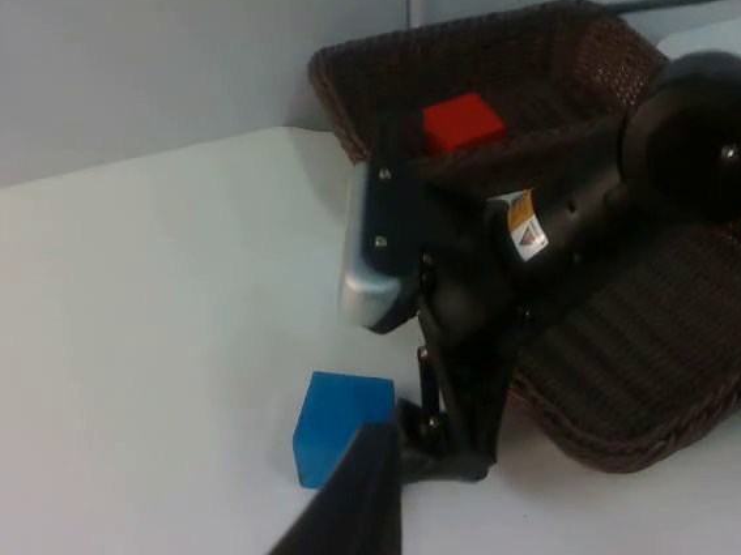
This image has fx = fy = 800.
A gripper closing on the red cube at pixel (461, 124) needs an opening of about 0.060 m.
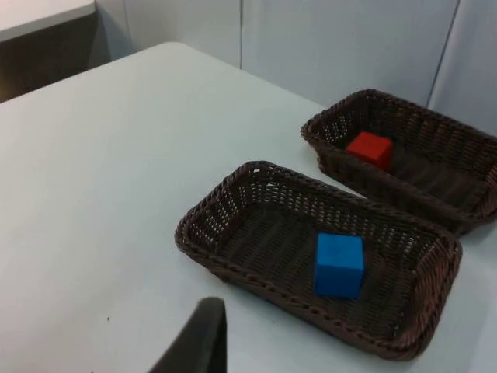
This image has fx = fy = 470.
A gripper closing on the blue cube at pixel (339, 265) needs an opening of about 0.051 m.
